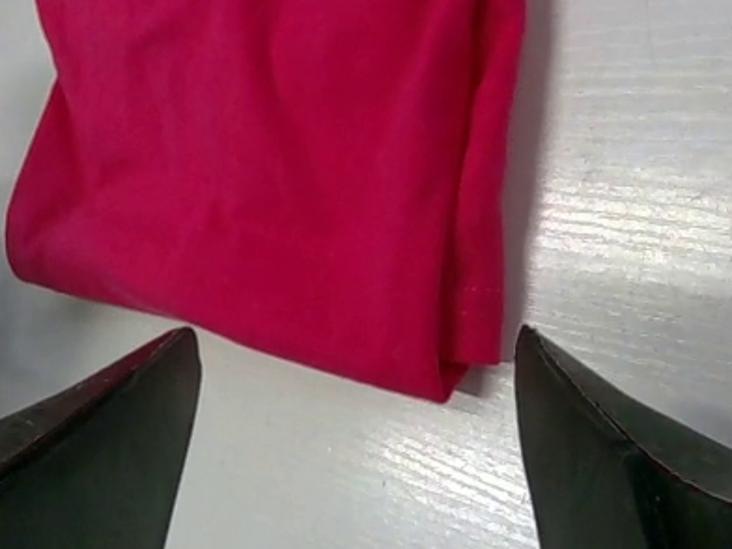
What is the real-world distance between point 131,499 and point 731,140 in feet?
0.514

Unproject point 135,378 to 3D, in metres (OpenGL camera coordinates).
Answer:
(-0.036, -0.016, -0.117)

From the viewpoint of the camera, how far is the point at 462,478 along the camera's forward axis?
214mm

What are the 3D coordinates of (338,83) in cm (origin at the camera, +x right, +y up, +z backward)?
(-0.9, 6.3, -24.0)

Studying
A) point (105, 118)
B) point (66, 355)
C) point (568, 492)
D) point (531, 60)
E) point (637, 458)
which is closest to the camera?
point (637, 458)

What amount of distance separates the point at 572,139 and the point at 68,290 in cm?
24.2

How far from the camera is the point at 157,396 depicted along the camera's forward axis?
4.89 inches

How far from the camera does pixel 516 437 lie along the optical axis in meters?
0.205

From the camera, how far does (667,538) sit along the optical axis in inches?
2.72

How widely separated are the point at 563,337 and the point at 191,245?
0.146 meters

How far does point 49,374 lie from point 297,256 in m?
0.190

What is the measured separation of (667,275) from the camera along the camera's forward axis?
184mm

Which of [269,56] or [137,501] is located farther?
[269,56]

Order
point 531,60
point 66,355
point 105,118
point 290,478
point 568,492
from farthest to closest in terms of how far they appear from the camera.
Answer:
point 66,355 > point 105,118 > point 290,478 > point 531,60 > point 568,492

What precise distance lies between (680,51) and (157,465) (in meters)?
0.161

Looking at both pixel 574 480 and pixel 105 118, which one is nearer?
pixel 574 480

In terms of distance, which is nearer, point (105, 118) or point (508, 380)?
point (508, 380)

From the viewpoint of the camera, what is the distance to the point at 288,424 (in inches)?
10.27

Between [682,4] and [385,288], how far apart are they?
0.365ft

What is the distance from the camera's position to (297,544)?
251 millimetres

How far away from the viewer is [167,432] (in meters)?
0.129

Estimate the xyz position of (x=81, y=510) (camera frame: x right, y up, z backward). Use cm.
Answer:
(-3.6, -3.0, -9.4)

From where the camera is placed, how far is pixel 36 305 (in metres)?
0.386
